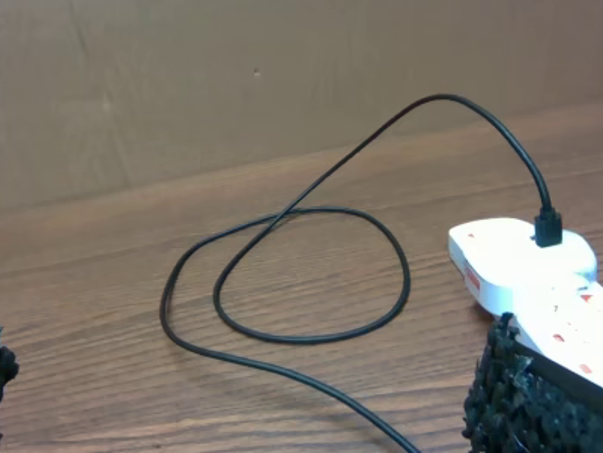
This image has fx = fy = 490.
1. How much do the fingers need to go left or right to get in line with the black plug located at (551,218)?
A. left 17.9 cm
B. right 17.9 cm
B. right 17.9 cm
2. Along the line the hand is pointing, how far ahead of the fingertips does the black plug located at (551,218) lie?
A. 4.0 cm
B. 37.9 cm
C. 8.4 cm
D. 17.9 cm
D. 17.9 cm
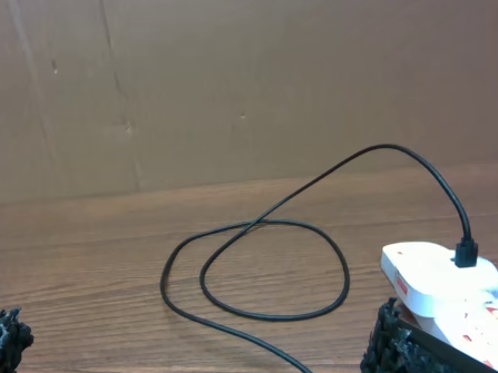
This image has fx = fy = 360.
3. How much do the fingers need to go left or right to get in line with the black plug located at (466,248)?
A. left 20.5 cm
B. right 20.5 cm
B. right 20.5 cm
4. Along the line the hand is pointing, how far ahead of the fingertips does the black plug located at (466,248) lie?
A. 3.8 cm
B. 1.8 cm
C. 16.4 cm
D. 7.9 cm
C. 16.4 cm
